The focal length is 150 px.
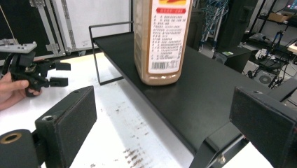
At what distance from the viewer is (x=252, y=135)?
80 millimetres

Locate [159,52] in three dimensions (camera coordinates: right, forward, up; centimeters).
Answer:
(1.6, 21.8, 4.6)

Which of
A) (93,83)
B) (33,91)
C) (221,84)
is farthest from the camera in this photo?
(93,83)

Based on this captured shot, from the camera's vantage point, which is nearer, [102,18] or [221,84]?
[221,84]

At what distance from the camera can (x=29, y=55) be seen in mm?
365

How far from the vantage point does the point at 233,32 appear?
204.8 cm

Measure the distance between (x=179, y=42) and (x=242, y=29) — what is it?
2.36 m

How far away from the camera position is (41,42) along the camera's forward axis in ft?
5.19

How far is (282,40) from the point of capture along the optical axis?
7.616 feet

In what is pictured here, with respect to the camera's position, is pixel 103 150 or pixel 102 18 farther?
pixel 102 18

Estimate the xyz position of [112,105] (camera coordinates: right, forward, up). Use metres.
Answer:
(-0.096, 0.411, -0.059)

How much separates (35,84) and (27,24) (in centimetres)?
152.2

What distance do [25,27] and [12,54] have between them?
1.48 metres

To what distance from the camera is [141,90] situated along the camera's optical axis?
24.2cm

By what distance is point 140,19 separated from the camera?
8.33 inches

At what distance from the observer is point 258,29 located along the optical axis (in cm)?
262.3

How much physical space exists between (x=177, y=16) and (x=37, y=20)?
5.780 feet
